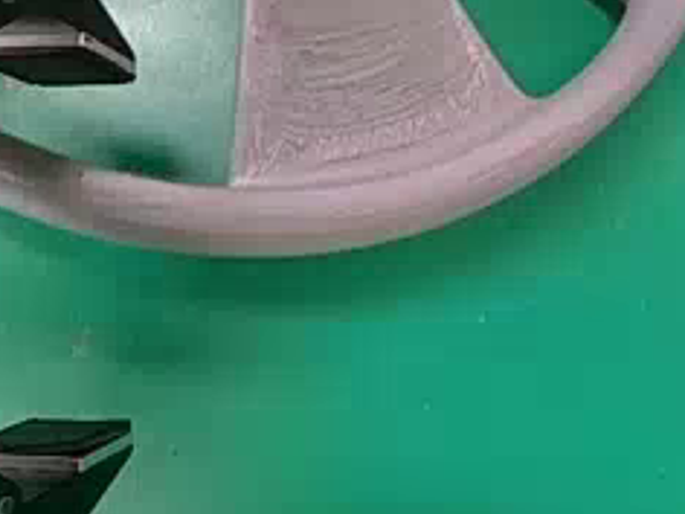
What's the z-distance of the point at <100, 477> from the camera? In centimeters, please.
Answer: 13.3 centimeters
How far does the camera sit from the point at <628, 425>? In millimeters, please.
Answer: 212 millimeters
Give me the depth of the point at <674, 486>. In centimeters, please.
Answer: 21.4 centimeters
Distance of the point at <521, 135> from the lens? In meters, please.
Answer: 0.159 meters
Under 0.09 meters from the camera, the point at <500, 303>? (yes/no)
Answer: no
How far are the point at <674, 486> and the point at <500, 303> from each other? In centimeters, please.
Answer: 9.5 centimeters
